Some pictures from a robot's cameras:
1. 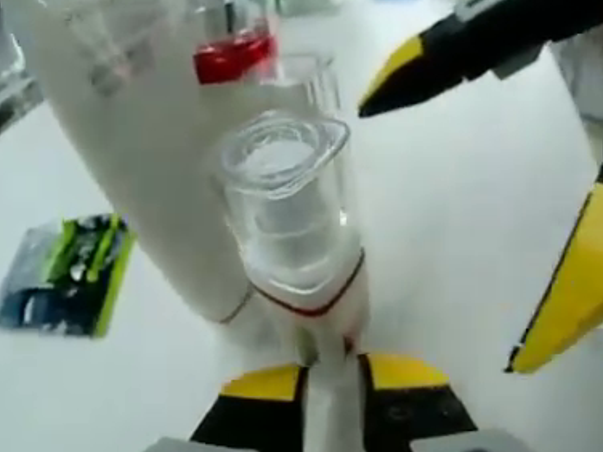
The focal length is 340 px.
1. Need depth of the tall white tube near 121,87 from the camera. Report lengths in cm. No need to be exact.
8 cm.
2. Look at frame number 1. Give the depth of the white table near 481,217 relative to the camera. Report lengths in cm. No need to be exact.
20 cm.
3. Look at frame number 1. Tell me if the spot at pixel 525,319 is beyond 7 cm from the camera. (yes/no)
Yes.
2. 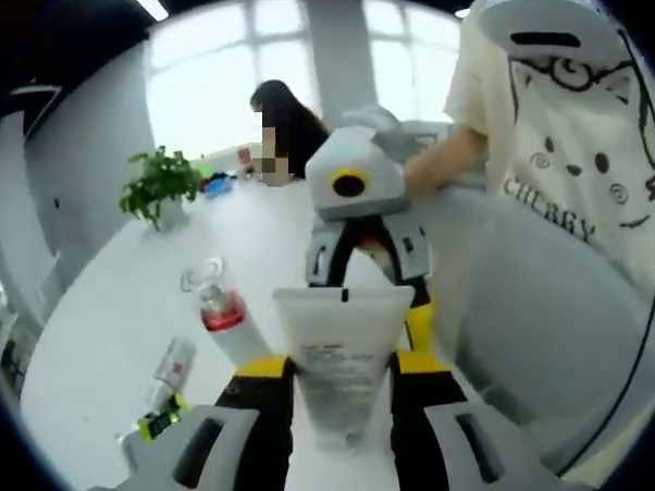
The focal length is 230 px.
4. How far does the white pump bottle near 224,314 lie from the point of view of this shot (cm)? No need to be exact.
17 cm.
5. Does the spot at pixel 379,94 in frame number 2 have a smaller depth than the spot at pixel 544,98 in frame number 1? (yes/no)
No.
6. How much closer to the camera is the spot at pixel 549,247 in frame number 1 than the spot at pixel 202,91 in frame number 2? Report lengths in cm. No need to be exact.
145 cm.
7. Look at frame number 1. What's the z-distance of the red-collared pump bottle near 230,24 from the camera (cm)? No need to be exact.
11 cm.
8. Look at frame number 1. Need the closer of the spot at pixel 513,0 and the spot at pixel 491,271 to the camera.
The spot at pixel 513,0.
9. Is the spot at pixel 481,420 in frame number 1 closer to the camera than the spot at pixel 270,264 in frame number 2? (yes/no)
Yes.
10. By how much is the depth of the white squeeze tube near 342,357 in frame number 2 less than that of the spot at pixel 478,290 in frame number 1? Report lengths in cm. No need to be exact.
6 cm.
